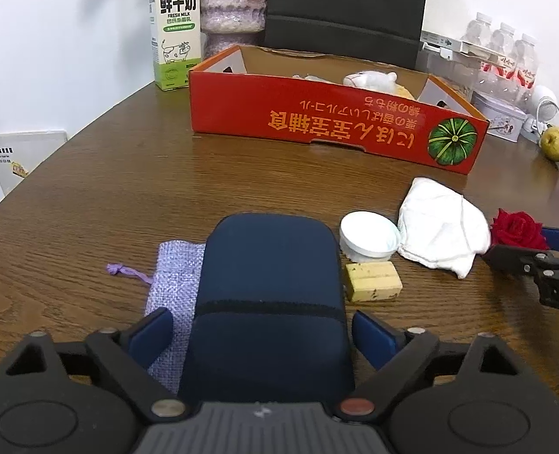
what is distance of pixel (170, 304) to the camera
(Unit: millimeters) Tell me briefly. 149 mm from the camera.
Could you estimate how much farther pixel (62, 59) is from the camera than pixel (8, 300) (millimeters)? Tell me briefly. That's about 431 mm.
Need the farther of pixel (61, 332) and pixel (411, 218) from the camera. Tell me briefly. It would be pixel (411, 218).
Find the depth of pixel (402, 222). (Unit: millimeters) Tell me briefly. 221 mm or so.
Does pixel (228, 97) sit beyond the 500 mm mark from the camera? no
How far apart, point to point, are pixel (228, 97) and pixel (62, 59) (millimeters)? Tell me briefly. About 614 mm apart.
